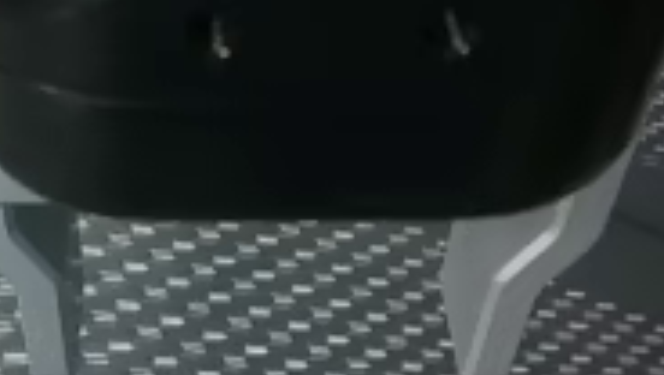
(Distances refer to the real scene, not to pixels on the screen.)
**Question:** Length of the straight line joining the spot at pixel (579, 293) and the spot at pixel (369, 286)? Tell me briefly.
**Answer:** roughly 0.135 metres

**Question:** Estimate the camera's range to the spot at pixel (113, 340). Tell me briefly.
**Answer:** It's roughly 0.427 metres from the lens.

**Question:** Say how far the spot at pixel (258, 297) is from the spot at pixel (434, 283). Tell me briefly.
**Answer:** approx 0.103 metres

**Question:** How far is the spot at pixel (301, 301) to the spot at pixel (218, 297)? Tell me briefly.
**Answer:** approx 0.042 metres

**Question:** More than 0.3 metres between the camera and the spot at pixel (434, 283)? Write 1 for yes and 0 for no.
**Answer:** 1

